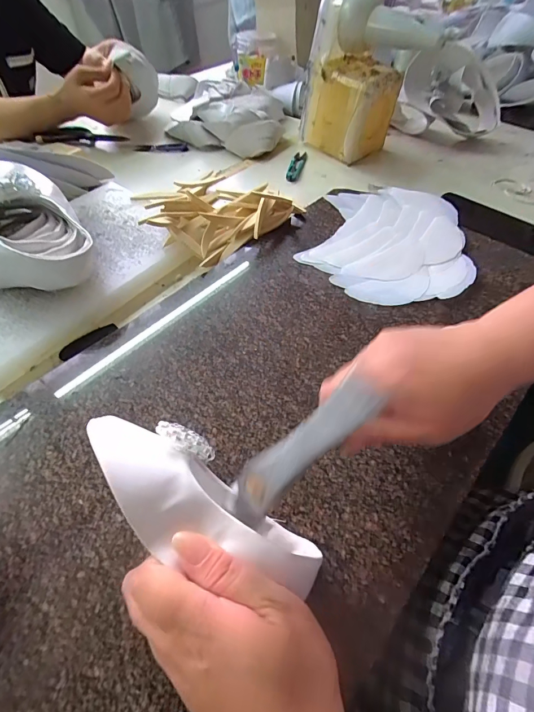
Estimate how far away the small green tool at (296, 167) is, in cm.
60.9
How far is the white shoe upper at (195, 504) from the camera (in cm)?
21.6
